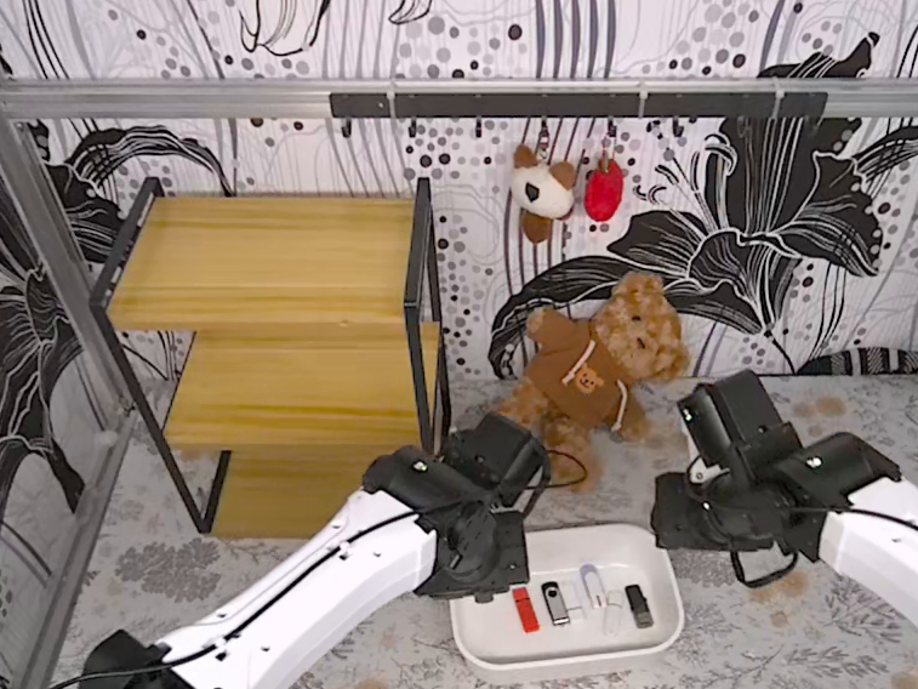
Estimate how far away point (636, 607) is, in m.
1.005
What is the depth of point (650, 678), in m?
0.955
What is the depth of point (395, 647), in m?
0.982
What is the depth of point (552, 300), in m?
1.171
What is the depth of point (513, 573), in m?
0.765
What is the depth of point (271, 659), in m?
0.490
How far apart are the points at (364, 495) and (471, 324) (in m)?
0.659
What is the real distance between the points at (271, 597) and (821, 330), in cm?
94.6
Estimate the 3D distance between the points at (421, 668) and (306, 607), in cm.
47.5
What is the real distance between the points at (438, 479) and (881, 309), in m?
0.839
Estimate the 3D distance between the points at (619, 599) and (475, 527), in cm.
43.5
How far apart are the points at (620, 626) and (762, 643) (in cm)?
15.8
